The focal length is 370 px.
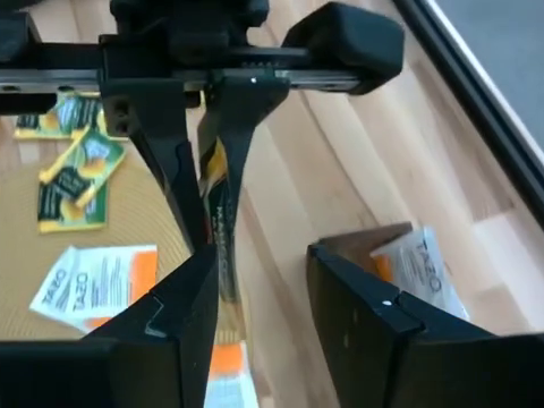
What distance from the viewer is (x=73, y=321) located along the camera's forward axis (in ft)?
1.041

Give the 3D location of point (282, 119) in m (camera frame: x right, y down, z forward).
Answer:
(0.010, -0.087, 0.385)

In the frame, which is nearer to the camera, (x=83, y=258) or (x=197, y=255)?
(x=197, y=255)

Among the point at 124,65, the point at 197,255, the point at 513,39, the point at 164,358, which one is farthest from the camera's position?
the point at 513,39

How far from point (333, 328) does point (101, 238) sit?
315mm

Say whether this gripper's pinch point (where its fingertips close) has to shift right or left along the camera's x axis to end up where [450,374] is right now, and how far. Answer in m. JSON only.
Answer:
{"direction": "right", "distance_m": 0.025}

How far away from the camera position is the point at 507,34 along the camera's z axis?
1.406 metres

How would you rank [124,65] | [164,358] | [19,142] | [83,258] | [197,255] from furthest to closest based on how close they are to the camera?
[19,142]
[83,258]
[124,65]
[197,255]
[164,358]

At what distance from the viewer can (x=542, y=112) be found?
131.7cm

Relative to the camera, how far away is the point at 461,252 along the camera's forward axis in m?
0.342

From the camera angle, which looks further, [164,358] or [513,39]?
[513,39]

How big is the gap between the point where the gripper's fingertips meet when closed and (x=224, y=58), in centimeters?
8.8

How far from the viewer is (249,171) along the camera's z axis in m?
0.368

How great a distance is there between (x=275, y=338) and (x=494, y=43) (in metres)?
1.498

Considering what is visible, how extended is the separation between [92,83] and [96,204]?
0.240 m

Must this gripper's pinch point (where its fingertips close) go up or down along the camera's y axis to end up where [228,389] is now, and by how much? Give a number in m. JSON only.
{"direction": "down", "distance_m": 0.134}

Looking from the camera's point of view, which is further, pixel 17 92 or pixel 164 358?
pixel 17 92

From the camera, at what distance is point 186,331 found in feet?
0.202

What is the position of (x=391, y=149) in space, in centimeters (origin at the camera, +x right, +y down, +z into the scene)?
(11.4, -5.3, 37.2)

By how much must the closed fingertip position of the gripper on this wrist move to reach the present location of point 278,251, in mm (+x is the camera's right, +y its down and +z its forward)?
(6, 25, 234)

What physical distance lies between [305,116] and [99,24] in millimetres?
280

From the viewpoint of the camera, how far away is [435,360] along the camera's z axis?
55 mm

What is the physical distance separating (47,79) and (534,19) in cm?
175.7

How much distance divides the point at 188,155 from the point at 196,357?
90mm

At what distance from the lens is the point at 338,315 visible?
0.087 m

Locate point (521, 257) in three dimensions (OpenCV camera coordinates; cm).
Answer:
(21.3, 4.6, 34.0)

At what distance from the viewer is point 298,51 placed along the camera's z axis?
0.532 ft
